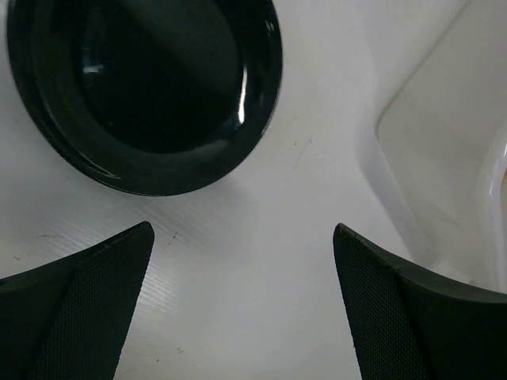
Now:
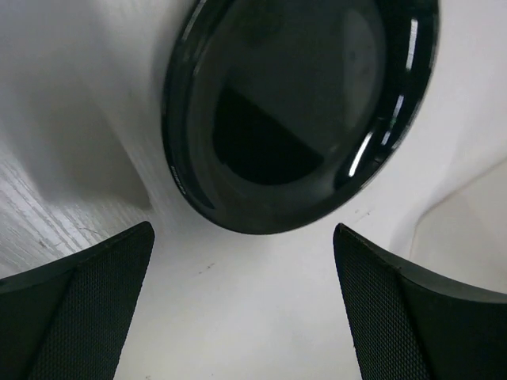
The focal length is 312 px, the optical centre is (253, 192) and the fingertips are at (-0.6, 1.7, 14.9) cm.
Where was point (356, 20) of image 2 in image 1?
out of view
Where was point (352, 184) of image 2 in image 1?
[262, 112]
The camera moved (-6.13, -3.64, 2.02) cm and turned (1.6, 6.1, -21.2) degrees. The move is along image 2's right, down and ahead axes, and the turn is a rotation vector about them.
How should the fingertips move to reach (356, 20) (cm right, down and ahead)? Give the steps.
Same point in image 1: out of view, so can't triangulate
Depth ≈ 14.1 cm
Right of the camera = (x - centre x) × depth / focal length = (356 - 253) × 14.1 / 312 = 4.7 cm
Down from the camera = (y - centre y) × depth / focal length = (20 - 192) × 14.1 / 312 = -7.8 cm
From the fingertips = (right, down, depth) - fingertips = (4.7, -7.8, 14.1) - (-0.6, 1.7, 14.9) = (5.3, -9.5, -0.8) cm
Between the fingers? no
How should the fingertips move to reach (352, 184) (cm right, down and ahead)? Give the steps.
Same point in image 1: (262, 112)
Lens distortion: small
Without the rotation = (262, 112) rotated by (-1.6, -6.1, 21.2) degrees = (256, 124)
Parallax in x = 256 - 352 = -96 px
Pixels from centre = 256 - 253 = 3 px
Depth = (focal length × move right - pixels from centre × move ahead) / parallax = (312 × (-6.13) - 3 × 2.02) / (-96) = (-1912.56 - 6.06) / (-96) = -1918.62 / (-96) = 20.0 cm
Right of the camera = (x - centre x) × depth / focal length = (352 - 253) × 20.0 / 312 = 6.3 cm
Down from the camera = (y - centre y) × depth / focal length = (184 - 192) × 20.0 / 312 = -0.5 cm
From the fingertips = (right, down, depth) - fingertips = (6.3, -0.5, 20.0) - (-0.6, 1.7, 14.9) = (6.9, -2.2, 5.1) cm
Between the fingers? no
